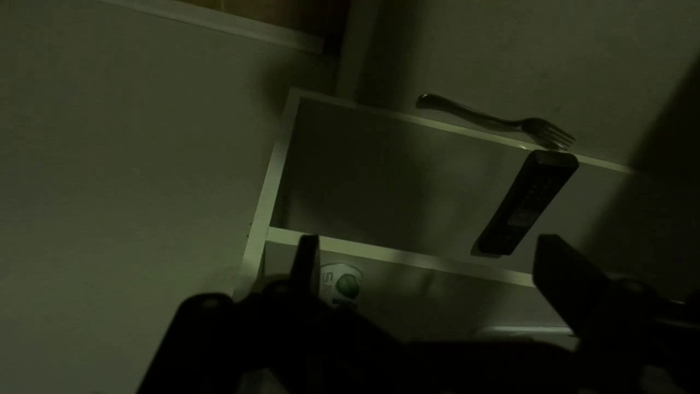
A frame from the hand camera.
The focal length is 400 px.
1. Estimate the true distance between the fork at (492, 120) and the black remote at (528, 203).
12.7 centimetres.
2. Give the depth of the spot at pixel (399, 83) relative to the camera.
42.7 centimetres.
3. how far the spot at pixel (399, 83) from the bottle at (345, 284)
21.8 centimetres.
